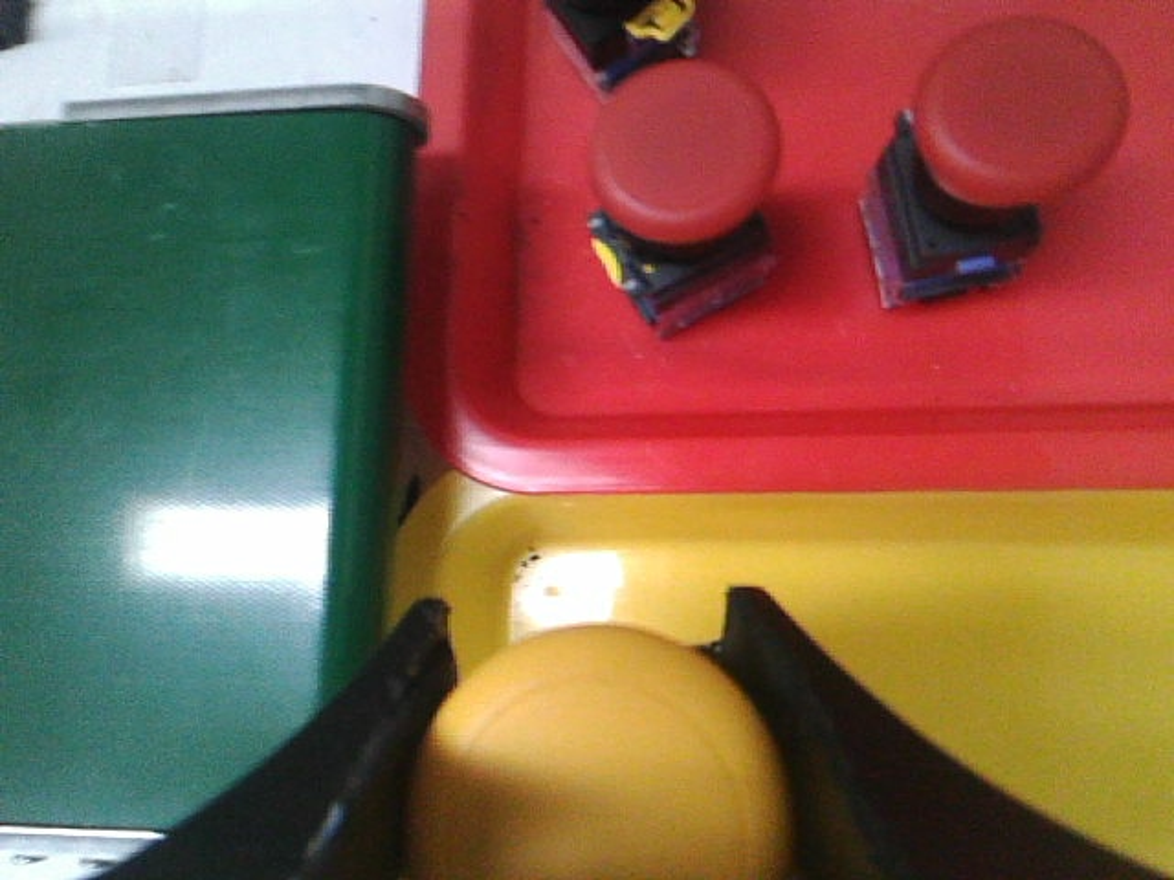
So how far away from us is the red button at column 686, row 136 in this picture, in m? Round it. 0.17m
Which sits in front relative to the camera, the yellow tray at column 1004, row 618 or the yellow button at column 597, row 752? The yellow button
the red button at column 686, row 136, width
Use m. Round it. 0.04m
